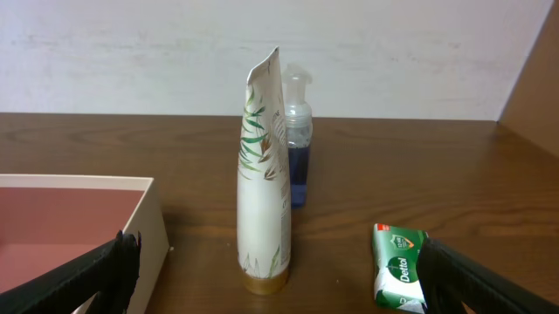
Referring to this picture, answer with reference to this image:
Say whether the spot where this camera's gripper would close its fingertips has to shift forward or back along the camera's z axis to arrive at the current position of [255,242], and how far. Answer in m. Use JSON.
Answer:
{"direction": "forward", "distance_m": 0.135}

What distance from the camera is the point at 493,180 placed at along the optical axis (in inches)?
17.24

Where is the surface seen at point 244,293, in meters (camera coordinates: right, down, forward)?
(-0.030, 0.129, 0.263)

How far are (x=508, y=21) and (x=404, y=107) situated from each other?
0.237m

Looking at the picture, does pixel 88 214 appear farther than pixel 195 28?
No

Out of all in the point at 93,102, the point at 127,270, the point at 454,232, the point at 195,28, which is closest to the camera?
the point at 127,270

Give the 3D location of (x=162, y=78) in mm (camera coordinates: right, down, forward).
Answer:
(-226, -154, 558)

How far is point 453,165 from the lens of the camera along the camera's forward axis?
474 mm

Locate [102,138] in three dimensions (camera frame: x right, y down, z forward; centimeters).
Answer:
(-31.1, -3.1, 50.3)

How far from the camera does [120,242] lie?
0.087m

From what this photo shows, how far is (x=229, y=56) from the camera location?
0.544m

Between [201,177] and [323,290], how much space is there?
23.5cm

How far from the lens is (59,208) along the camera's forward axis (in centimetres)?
28.5

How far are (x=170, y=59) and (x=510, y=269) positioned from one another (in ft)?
1.958

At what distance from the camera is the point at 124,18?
0.501 metres

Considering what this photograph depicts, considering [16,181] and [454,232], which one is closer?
[16,181]

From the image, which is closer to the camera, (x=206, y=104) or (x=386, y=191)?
(x=386, y=191)

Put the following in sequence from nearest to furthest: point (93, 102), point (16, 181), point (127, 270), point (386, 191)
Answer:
point (127, 270)
point (16, 181)
point (386, 191)
point (93, 102)

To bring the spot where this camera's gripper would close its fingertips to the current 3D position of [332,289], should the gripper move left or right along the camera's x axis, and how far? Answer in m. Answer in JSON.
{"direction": "right", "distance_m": 0.053}

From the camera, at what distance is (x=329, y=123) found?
0.595m

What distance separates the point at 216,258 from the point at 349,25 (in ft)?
1.524

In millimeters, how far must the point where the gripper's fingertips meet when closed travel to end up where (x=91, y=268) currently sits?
53

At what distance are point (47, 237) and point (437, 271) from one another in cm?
36.6

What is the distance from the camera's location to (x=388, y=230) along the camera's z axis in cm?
30.5

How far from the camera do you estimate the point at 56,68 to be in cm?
53.9

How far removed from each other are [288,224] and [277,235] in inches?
0.56

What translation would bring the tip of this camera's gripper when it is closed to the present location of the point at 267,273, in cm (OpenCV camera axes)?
(-0.8, 6.8, 15.1)
